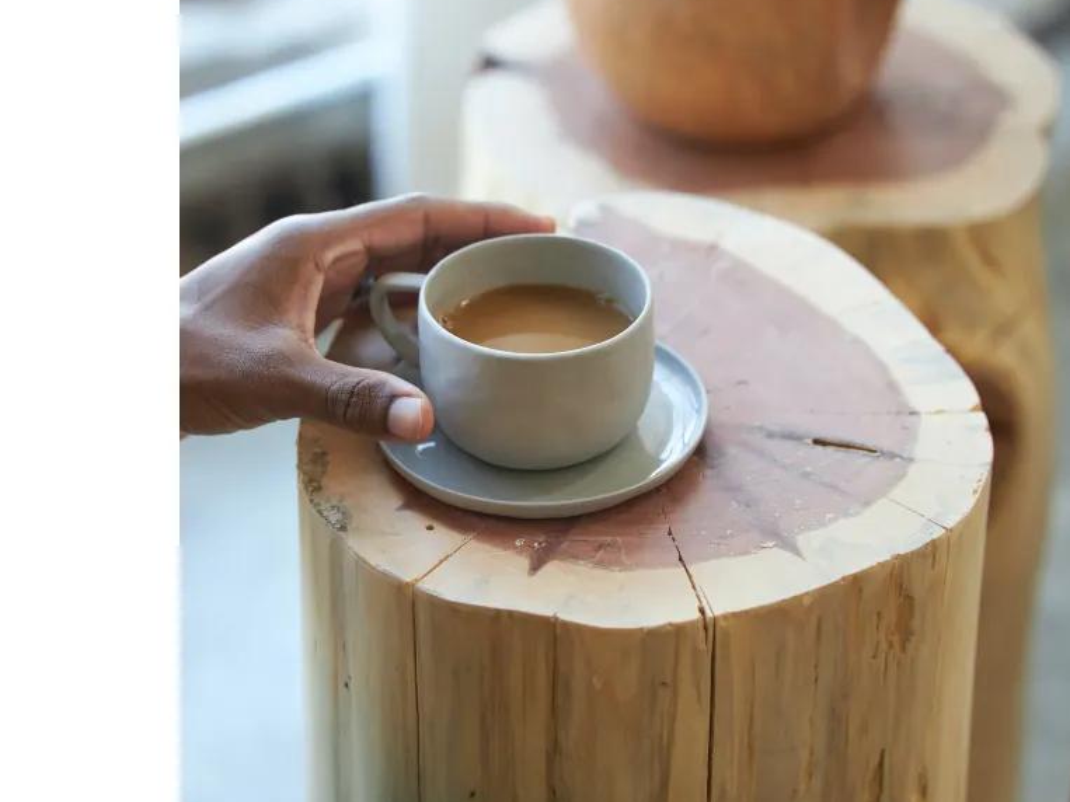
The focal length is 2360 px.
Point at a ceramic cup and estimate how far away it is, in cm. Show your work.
Pixel: (529, 383)
Endpoints: (369, 302), (647, 391)
Size in pixels = sqrt((647 - 369)^2 + (391 - 302)^2) = 292 px
Actual size ≈ 12.1 cm
Depth = focal length * actual size / size in pixels = 2360 * 12.1 / 292 = 97.8 cm
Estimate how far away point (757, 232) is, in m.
1.19
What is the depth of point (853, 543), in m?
0.97
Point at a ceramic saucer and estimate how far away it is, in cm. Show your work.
Pixel: (572, 481)
Endpoints: (421, 490), (704, 425)
Size in pixels = sqrt((704 - 421)^2 + (490 - 425)^2) = 290 px
Actual size ≈ 12.3 cm
Depth = focal length * actual size / size in pixels = 2360 * 12.3 / 290 = 100.1 cm
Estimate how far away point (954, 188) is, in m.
1.39
